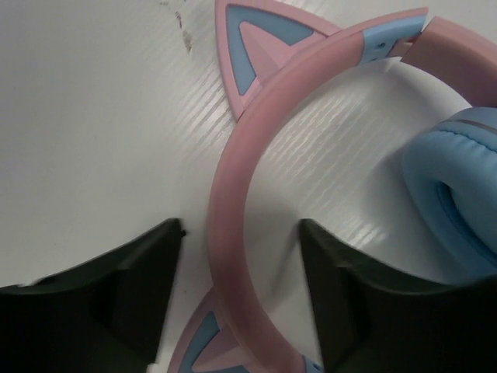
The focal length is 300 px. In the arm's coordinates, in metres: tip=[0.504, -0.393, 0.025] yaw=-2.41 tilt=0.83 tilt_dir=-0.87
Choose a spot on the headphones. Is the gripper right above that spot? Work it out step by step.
Headphones: pixel (278, 50)
Where the gripper would land: (238, 223)
Error right in the picture ≈ 0.016 m
Error up in the picture ≈ 0.072 m
Picture right, in the arm's axes = (cos(yaw), sin(yaw)) = (cos(-2.41), sin(-2.41)) = (-0.744, -0.668)
Picture up, in the arm's axes = (-sin(yaw), cos(yaw)) = (0.668, -0.744)
Move = error right * picture right + error up * picture up = 0.016 * (-0.744, -0.668) + 0.072 * (0.668, -0.744) = (0.036, -0.064) m
New position = tip + move = (0.504, -0.393) + (0.036, -0.064) = (0.540, -0.457) m
Length of the move = sqrt(0.036^2 + (-0.064)^2) = 0.073 m
Lined up (within 0.02 m)? 0.073 >= 0.02, so no
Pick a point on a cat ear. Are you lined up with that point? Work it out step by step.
Cat ear: pixel (259, 33)
Where the gripper would land: (238, 223)
Error right in the picture ≈ 0.009 m
Error up in the picture ≈ 0.081 m
Picture right, in the arm's axes = (cos(yaw), sin(yaw)) = (cos(-2.41), sin(-2.41)) = (-0.744, -0.668)
Picture up, in the arm's axes = (-sin(yaw), cos(yaw)) = (0.668, -0.744)
Move = error right * picture right + error up * picture up = 0.009 * (-0.744, -0.668) + 0.081 * (0.668, -0.744) = (0.047, -0.066) m
New position = tip + move = (0.504, -0.393) + (0.047, -0.066) = (0.551, -0.459) m
Length of the move = sqrt(0.047^2 + (-0.066)^2) = 0.081 m
Lined up (within 0.02 m)? 0.081 >= 0.02, so no
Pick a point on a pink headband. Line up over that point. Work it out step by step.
Pink headband: pixel (447, 50)
Where the gripper would land: (238, 223)
Error right in the picture ≈ 0.078 m
Error up in the picture ≈ 0.070 m
Picture right, in the arm's axes = (cos(yaw), sin(yaw)) = (cos(-2.41), sin(-2.41)) = (-0.744, -0.668)
Picture up, in the arm's axes = (-sin(yaw), cos(yaw)) = (0.668, -0.744)
Move = error right * picture right + error up * picture up = 0.078 * (-0.744, -0.668) + 0.070 * (0.668, -0.744) = (-0.011, -0.104) m
New position = tip + move = (0.504, -0.393) + (-0.011, -0.104) = (0.493, -0.497) m
Length of the move = sqrt((-0.011)^2 + (-0.104)^2) = 0.105 m
Already lined up (within 0.02 m)? 0.105 >= 0.02, so no
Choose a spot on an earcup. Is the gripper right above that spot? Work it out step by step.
Earcup: pixel (449, 165)
Where the gripper would land: (238, 223)
Error right in the picture ≈ 0.070 m
Error up in the picture ≈ 0.027 m
Picture right, in the arm's axes = (cos(yaw), sin(yaw)) = (cos(-2.41), sin(-2.41)) = (-0.744, -0.668)
Picture up, in the arm's axes = (-sin(yaw), cos(yaw)) = (0.668, -0.744)
Move = error right * picture right + error up * picture up = 0.070 * (-0.744, -0.668) + 0.027 * (0.668, -0.744) = (-0.034, -0.067) m
New position = tip + move = (0.504, -0.393) + (-0.034, -0.067) = (0.470, -0.460) m
Length of the move = sqrt((-0.034)^2 + (-0.067)^2) = 0.075 m
Lined up (within 0.02 m)? 0.075 >= 0.02, so no
